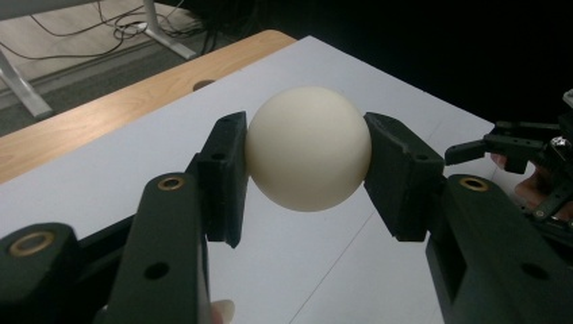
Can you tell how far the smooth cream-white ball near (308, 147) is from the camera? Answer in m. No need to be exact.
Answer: Close to 0.10 meters.
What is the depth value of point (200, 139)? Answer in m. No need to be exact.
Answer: Looks like 0.37 meters.
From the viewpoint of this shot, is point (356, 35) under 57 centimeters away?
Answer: No
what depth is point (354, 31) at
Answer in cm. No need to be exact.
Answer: 126 centimeters from the camera.
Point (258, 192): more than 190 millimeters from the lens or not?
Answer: Yes
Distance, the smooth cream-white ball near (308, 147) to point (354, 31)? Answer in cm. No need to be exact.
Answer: Straight line: 133 centimeters.
